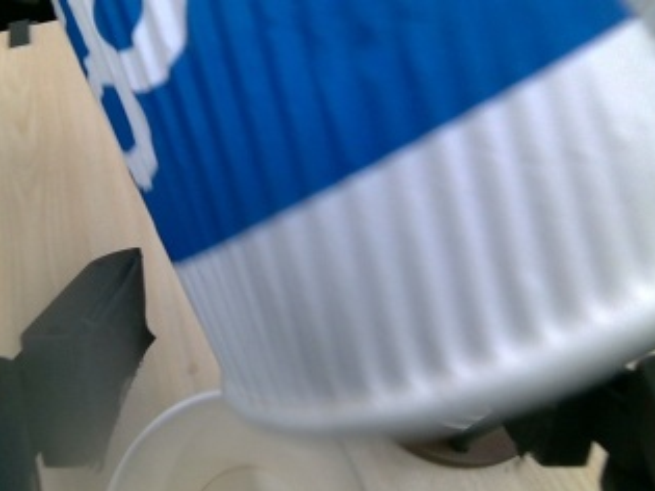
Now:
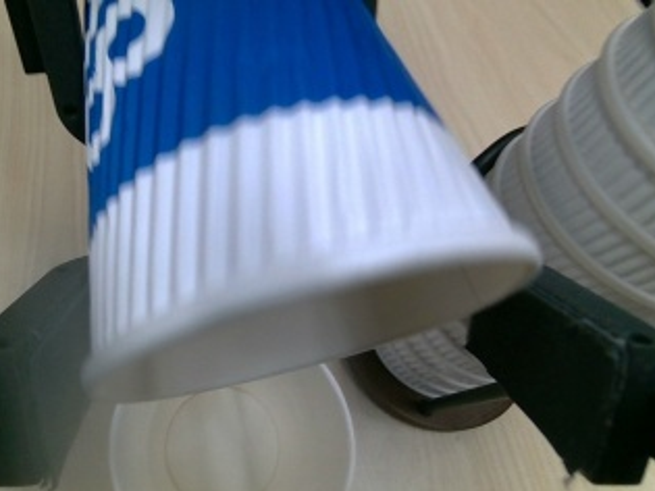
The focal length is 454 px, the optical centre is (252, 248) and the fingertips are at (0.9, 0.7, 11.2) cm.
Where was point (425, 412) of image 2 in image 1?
[460, 449]
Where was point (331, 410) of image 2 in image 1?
[350, 482]
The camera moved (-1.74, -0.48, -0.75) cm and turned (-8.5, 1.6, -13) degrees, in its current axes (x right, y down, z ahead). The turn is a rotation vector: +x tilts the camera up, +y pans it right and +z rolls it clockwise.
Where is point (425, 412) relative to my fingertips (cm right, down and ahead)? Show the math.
Same point in image 1: (460, 449)
Lens distortion: small
Without the rotation = (460, 449) rotated by (8.5, -1.6, 13) degrees = (394, 408)
Disparity in x = 394 - 425 = -31 px
Pixels from centre = 394 - 252 = 142 px
Depth = (focal length * move right - pixels from centre * move ahead) / disparity = (454 * (-1.74) - 142 * (-0.75)) / (-31) = (-789.96 - (-106.5)) / (-31) = -683.46 / (-31) = 22.0 cm
Right of the camera = (x - centre x) * depth / focal length = (425 - 252) * 22.0 / 454 = 8.4 cm
Down from the camera = (y - centre y) * depth / focal length = (412 - 248) * 22.0 / 454 = 7.9 cm
From the fingertips = (right, down, depth) - fingertips = (8.4, 7.9, 22.0) - (0.9, 0.7, 11.2) = (7.5, 7.2, 10.8) cm
If I closed now, would that point be between the fingertips? no
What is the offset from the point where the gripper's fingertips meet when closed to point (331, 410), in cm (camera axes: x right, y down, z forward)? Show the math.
Same point in image 1: (350, 482)
Lens distortion: small
Without the rotation = (350, 482) rotated by (8.5, -1.6, 13) degrees = (287, 415)
Disparity in x = 287 - 331 = -44 px
Pixels from centre = 287 - 252 = 35 px
Depth = (focal length * move right - pixels from centre * move ahead) / disparity = (454 * (-1.74) - 35 * (-0.75)) / (-44) = (-789.96 - (-26.25)) / (-44) = -763.71 / (-44) = 17.4 cm
Right of the camera = (x - centre x) * depth / focal length = (331 - 252) * 17.4 / 454 = 3.0 cm
Down from the camera = (y - centre y) * depth / focal length = (410 - 248) * 17.4 / 454 = 6.2 cm
From the fingertips = (right, down, depth) - fingertips = (3.0, 6.2, 17.4) - (0.9, 0.7, 11.2) = (2.1, 5.5, 6.2) cm
If I closed now, would that point be between the fingertips? no
